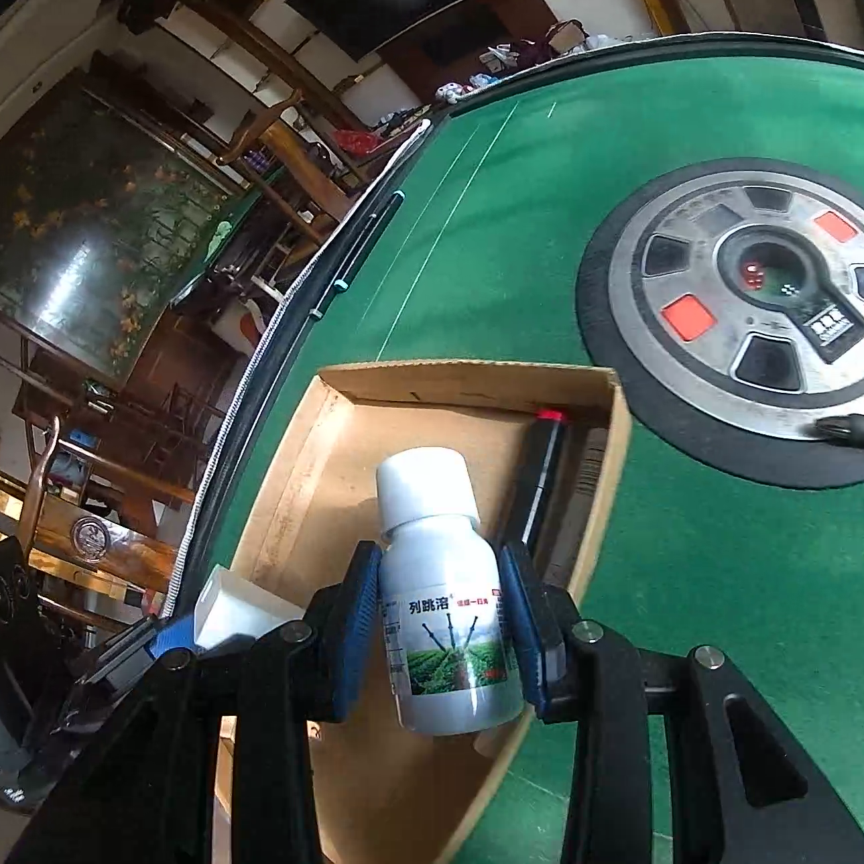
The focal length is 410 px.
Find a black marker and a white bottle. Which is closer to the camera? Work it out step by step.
Black marker: pixel (537, 476), depth ~ 16.8 cm
White bottle: pixel (444, 595), depth ~ 10.1 cm
Comparison: 10.1 < 16.8
Answer: white bottle
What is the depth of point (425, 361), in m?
0.201
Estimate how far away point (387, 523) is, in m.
0.123
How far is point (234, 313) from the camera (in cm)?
229.0
